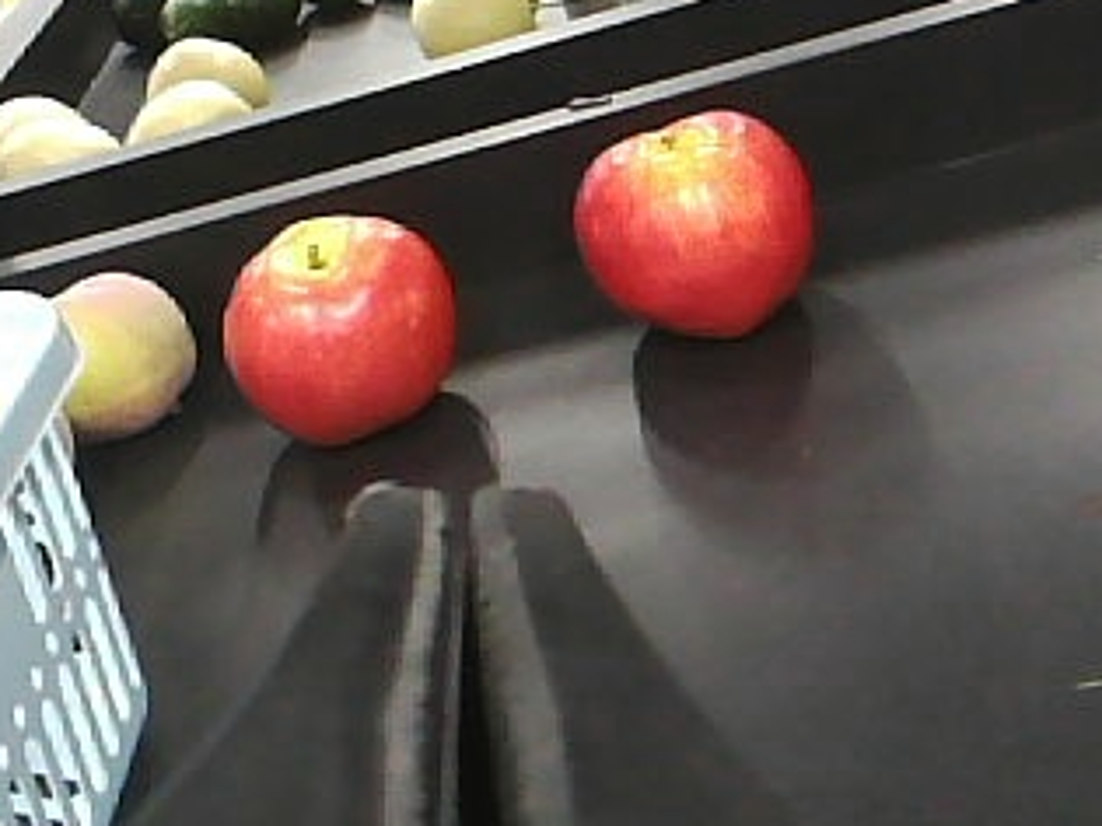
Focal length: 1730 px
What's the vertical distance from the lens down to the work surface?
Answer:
35.0 cm.
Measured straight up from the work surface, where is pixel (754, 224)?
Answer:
5.1 cm.
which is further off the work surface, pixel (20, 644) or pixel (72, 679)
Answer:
Pixel (20, 644).
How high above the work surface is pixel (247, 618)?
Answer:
0.0 cm.
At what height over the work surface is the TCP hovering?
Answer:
27.9 cm.
